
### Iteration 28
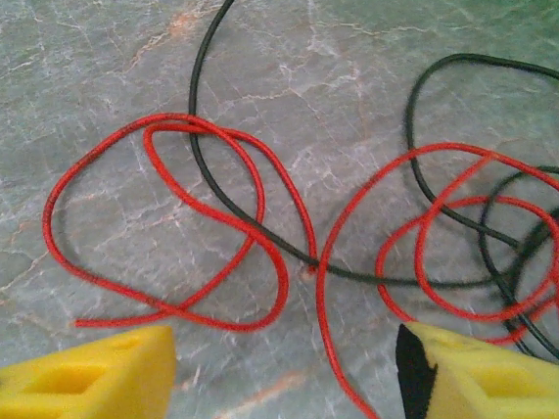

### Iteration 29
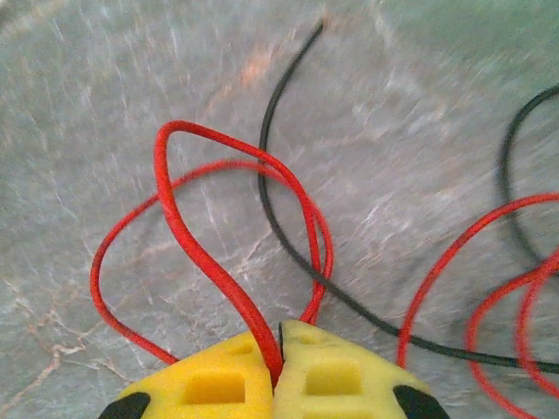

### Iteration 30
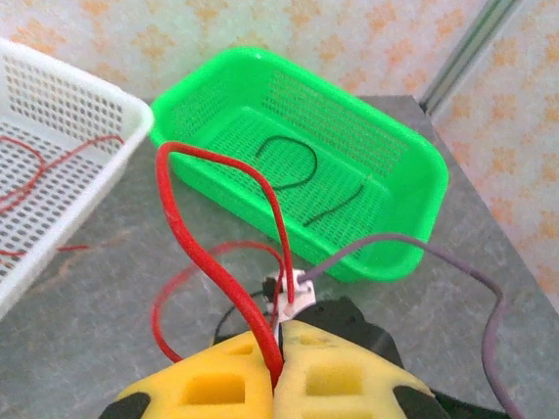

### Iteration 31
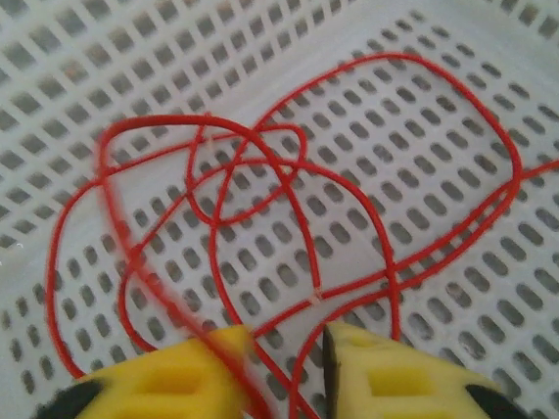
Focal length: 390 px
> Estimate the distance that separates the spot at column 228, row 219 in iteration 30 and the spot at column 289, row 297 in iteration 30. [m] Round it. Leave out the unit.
0.21
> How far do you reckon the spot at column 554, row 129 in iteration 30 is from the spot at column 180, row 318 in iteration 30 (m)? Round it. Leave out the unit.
0.63
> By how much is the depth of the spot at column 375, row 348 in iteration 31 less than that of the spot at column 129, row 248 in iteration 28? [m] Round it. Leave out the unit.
0.09
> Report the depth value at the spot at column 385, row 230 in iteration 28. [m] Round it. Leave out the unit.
0.18
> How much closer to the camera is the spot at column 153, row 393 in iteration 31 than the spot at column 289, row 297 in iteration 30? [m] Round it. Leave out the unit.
0.27
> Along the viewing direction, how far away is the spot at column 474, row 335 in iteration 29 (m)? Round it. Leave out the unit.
0.15
